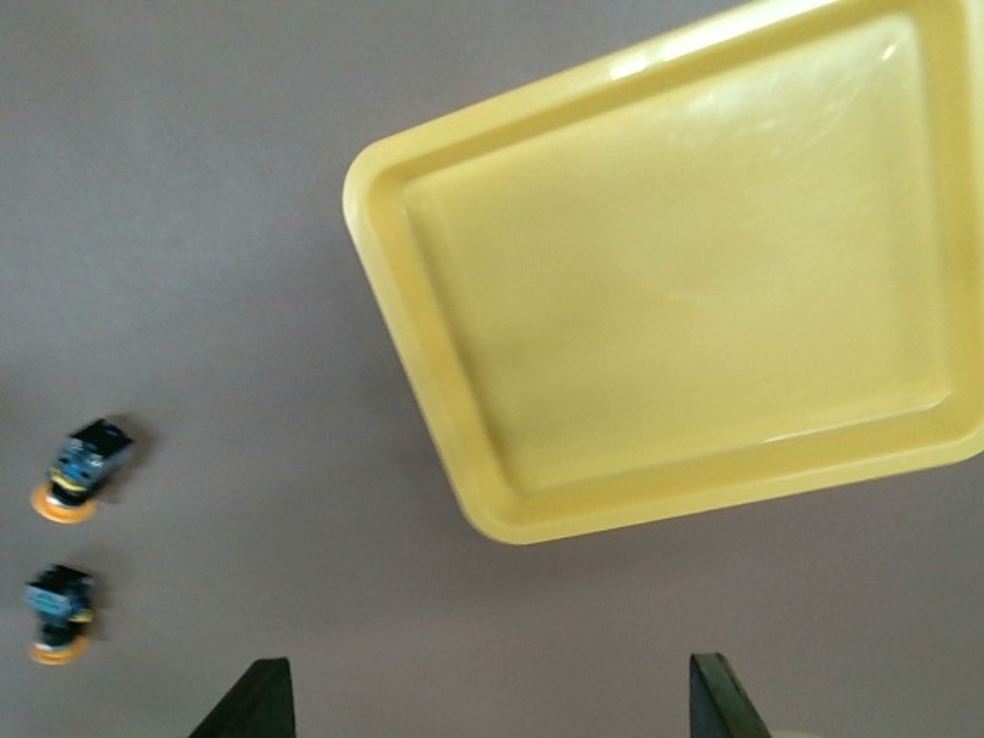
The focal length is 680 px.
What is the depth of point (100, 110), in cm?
40.6
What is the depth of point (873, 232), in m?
0.367
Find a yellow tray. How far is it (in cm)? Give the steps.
Pixel: (705, 280)
Edge pixels: (658, 37), (747, 501)
Span in pixels = √((747 - 658)² + (501 - 37)²) = 472 px
Physical span ≈ 26.3 cm
Distance = focal length · physical span / span in pixels = 680 · 26.3 / 472 = 37.9 cm
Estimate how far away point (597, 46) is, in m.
0.351
